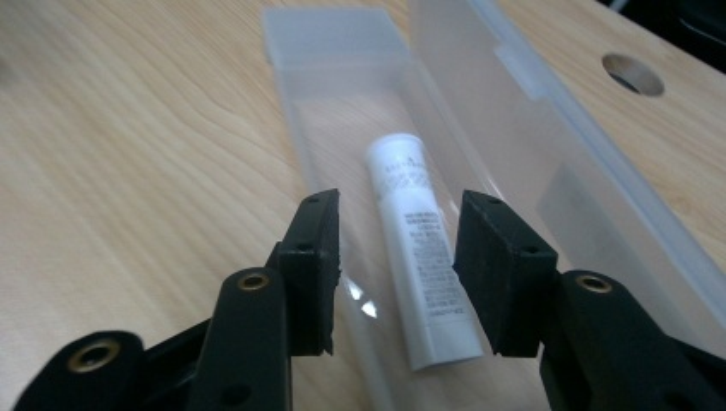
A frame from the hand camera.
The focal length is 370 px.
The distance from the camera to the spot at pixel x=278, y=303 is 64 millimeters.
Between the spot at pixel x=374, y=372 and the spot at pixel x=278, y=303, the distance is 80 millimeters.
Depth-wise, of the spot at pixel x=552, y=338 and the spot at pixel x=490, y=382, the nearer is the spot at pixel x=552, y=338.
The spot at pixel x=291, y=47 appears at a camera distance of 184 millimeters.
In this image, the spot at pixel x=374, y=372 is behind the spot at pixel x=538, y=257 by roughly 56 millimeters.
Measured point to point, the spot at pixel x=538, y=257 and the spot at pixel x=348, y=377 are 82 millimeters apart.
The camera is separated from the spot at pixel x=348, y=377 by 126 millimeters.
